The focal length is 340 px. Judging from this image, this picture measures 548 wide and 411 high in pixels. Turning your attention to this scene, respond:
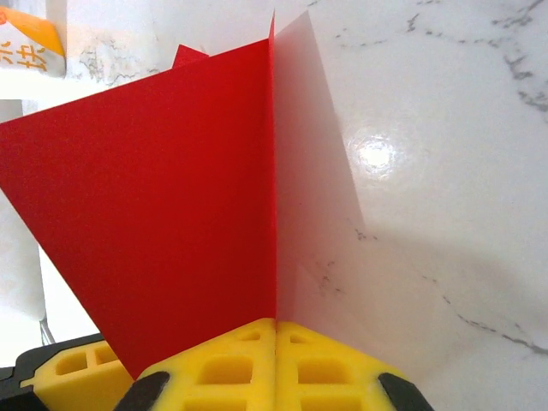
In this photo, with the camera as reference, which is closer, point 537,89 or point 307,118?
point 537,89

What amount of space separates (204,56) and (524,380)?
13.7 cm

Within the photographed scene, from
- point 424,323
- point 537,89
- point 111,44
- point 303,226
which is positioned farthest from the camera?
point 111,44

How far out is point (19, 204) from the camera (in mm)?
85

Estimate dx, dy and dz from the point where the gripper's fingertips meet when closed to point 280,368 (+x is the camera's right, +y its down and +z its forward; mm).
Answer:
(1, -5, -29)

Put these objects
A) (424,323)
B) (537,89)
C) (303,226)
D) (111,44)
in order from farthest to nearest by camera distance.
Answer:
(111,44), (303,226), (424,323), (537,89)

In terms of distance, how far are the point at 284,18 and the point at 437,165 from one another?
0.063 meters

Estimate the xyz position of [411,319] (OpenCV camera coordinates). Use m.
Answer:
(0.034, 0.028, 0.083)

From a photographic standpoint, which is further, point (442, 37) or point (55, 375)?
point (55, 375)

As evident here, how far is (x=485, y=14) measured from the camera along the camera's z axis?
64 mm

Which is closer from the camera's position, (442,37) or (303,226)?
(442,37)

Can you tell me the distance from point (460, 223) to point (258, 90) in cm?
6.5

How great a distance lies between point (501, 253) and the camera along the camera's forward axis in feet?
0.221

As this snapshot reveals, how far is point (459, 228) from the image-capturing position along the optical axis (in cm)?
7.3

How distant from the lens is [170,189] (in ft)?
0.315

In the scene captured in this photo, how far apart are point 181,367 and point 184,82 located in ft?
0.234

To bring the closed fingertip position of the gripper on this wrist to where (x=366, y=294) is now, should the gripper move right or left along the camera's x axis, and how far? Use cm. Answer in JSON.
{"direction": "right", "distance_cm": 2.5}

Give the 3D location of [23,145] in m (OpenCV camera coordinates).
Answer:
(-0.062, -0.015, 0.083)

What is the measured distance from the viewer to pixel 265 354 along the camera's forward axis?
2.76 inches

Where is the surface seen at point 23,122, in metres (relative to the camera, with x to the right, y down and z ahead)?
(-0.062, -0.021, 0.082)

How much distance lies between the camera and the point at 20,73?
0.254 m

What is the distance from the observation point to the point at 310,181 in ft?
0.334

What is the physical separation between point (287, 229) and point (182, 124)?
0.151 feet

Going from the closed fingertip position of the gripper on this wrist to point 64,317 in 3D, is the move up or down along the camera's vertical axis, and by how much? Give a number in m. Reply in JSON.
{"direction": "down", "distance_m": 0.104}

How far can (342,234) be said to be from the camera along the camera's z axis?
95mm

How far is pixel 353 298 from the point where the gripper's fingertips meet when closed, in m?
0.024
